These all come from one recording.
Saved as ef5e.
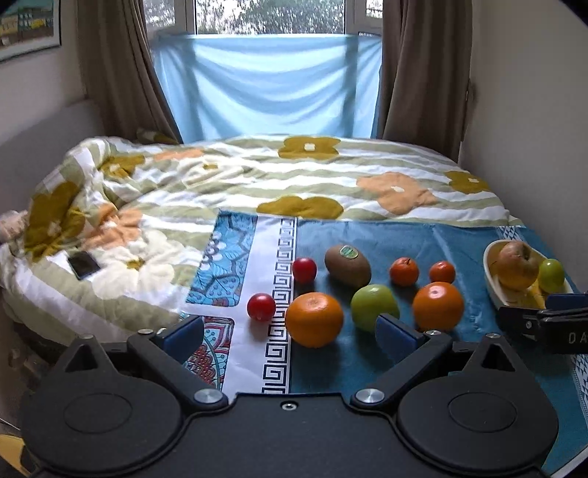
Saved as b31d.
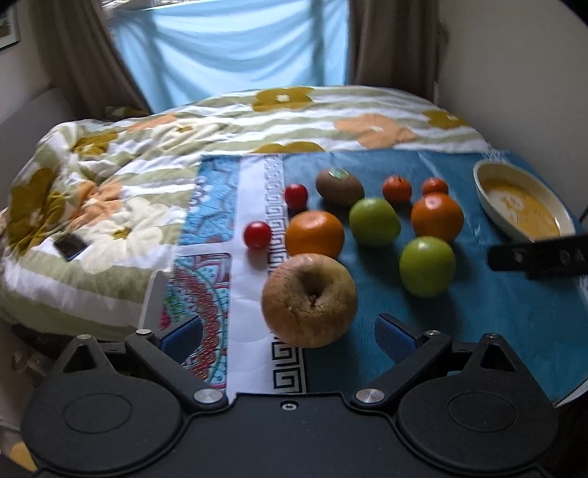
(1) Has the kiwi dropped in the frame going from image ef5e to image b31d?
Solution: No
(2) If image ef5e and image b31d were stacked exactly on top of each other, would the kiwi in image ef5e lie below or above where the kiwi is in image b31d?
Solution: Below
